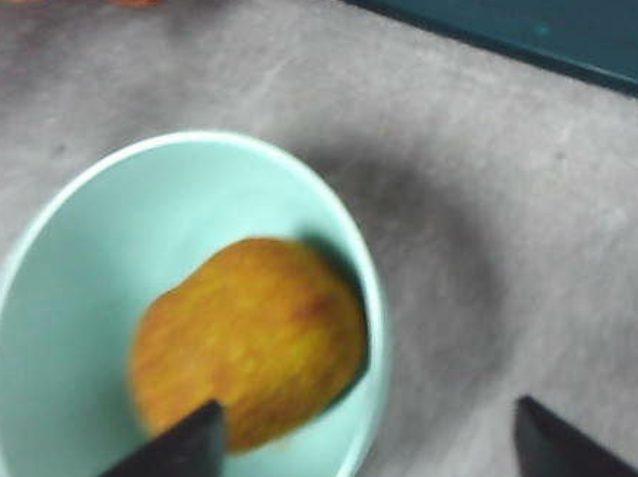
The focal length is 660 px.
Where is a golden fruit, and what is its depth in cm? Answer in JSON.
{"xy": [250, 340], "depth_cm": 17.6}
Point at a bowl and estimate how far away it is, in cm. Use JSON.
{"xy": [50, 280], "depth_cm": 19.5}
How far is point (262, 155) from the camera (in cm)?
17.6
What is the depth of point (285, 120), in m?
0.24
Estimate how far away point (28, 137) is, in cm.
27.8
